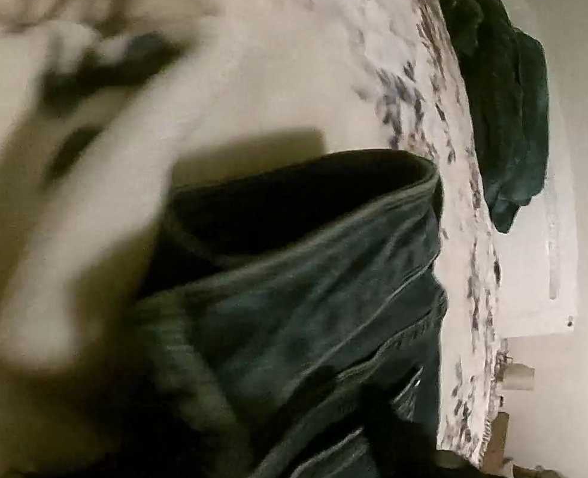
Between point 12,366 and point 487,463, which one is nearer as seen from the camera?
point 12,366

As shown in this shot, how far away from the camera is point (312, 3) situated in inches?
6.46

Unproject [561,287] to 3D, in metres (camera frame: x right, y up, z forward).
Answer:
(1.360, -0.188, 1.478)

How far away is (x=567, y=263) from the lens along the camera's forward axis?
1.446 meters

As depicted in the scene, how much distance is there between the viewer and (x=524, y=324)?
1600 millimetres

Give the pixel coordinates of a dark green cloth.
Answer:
(511, 102)

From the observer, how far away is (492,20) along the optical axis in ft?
2.873

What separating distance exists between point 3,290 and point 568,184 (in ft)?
6.291

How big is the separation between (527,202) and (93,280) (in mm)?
1693

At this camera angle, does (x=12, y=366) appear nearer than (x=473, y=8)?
Yes

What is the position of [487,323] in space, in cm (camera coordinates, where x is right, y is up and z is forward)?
(51.8, -20.8, 85.6)

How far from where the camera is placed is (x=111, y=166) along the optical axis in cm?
8.2

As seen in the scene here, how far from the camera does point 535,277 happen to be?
60.07 inches

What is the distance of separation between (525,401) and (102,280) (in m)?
2.360

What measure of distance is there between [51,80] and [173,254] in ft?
0.201

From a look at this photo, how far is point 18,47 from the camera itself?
6.7 cm

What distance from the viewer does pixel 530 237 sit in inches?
58.83

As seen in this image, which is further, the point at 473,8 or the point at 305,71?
the point at 473,8
